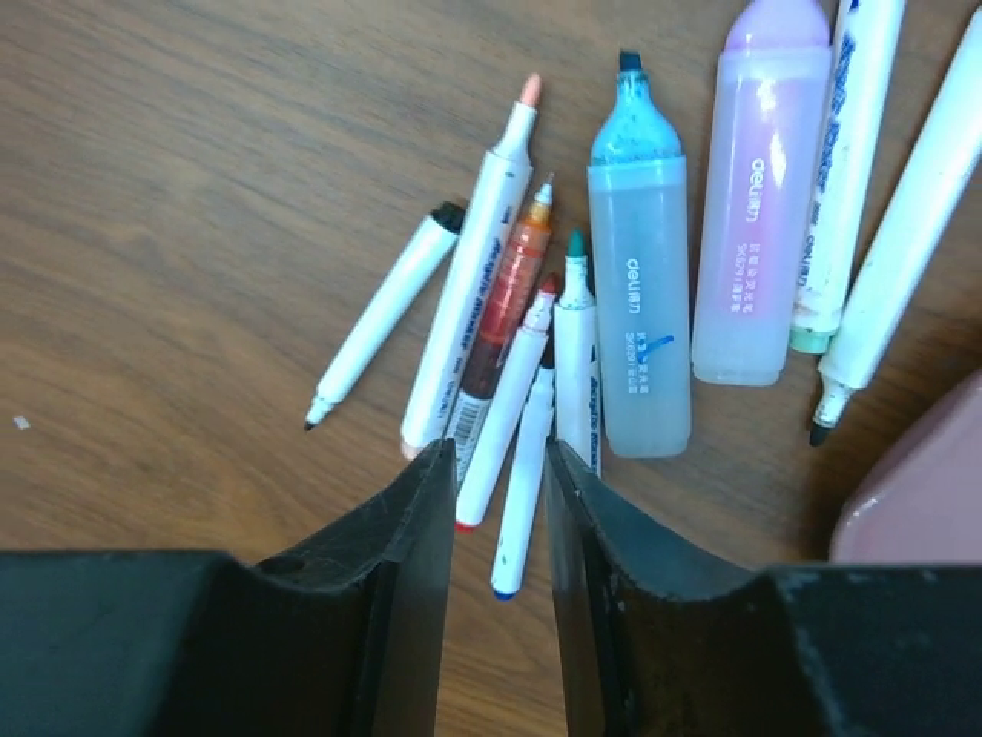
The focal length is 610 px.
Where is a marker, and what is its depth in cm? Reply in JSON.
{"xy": [945, 152], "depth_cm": 13.1}
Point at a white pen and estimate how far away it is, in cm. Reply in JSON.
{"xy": [434, 237], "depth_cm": 16.3}
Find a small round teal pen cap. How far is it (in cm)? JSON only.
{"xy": [577, 246], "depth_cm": 15.8}
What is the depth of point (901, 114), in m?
0.139
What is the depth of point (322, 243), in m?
0.178
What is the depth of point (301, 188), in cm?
17.4
